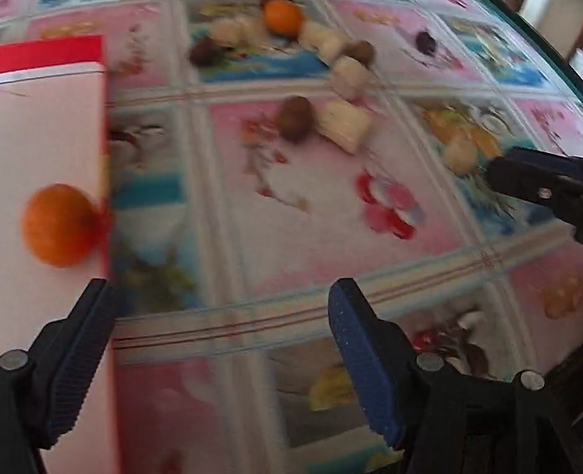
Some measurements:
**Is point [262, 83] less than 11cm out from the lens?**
no

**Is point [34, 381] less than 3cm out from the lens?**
no

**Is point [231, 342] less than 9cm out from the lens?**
no

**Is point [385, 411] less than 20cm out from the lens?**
yes

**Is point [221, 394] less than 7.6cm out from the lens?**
no

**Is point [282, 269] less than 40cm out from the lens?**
yes

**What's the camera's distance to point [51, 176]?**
The depth is 16.5cm.

